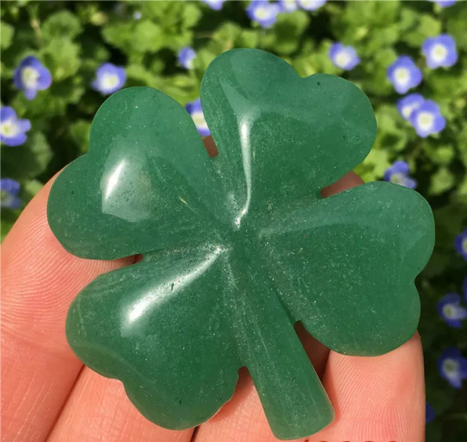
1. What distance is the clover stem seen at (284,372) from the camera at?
around 4.8 in
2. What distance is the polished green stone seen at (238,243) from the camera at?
around 4.7 in
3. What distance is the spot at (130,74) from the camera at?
around 6.9 in
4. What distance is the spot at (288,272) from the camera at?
around 4.8 in
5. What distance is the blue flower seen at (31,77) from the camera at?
around 6.6 in
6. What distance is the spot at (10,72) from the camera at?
around 6.7 in
